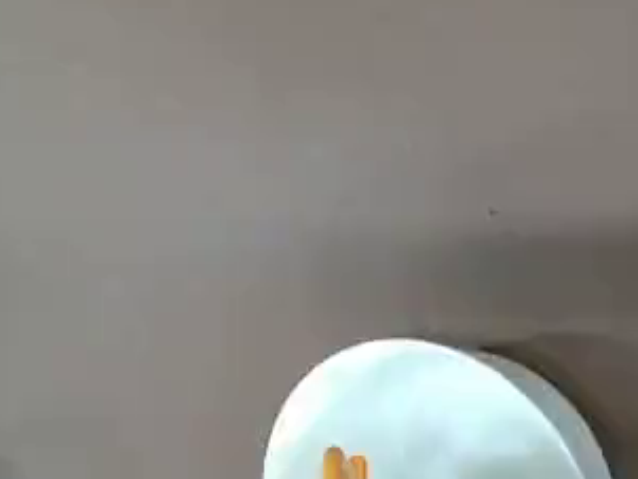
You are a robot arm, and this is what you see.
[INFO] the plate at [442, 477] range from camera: 255 mm.
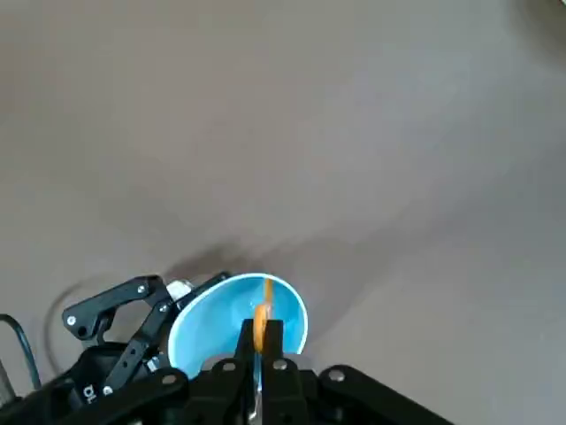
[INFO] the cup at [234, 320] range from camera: 238 mm.
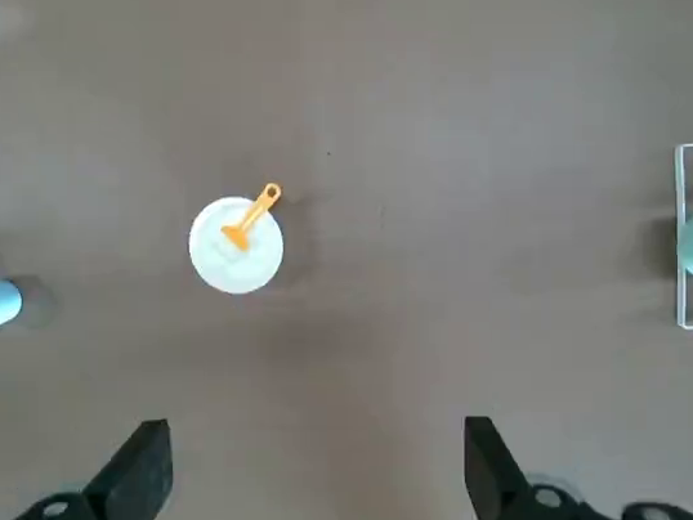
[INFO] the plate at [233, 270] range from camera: 644 mm.
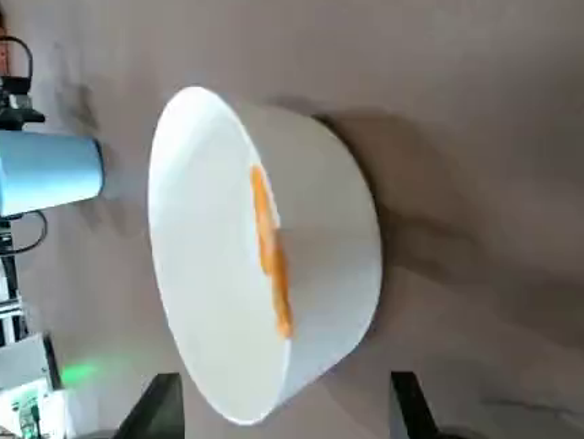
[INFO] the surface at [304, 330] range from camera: 150 mm.
